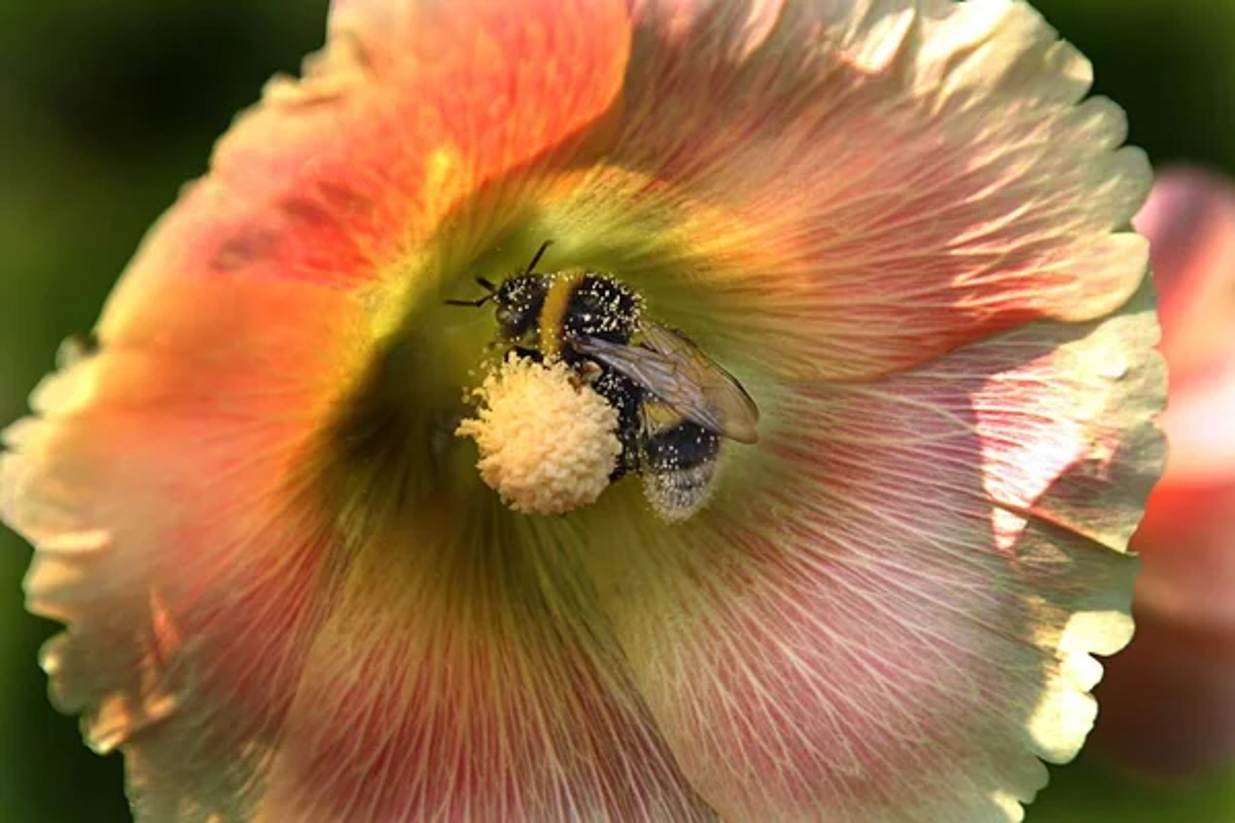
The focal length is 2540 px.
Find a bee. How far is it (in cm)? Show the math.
Pixel: (628, 375)
Edges: (521, 272), (715, 457)
Span in the image = √((715 - 521)² + (457 - 272)²) = 268 px
Real span ≈ 1.6 cm
Depth = focal length · real span / span in the image = 2540 · 1.6 / 268 = 15.2 cm
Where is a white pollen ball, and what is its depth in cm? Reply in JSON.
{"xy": [544, 437], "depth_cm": 15.1}
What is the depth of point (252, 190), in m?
0.133
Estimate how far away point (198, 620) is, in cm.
13.9
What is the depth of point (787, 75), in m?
0.146
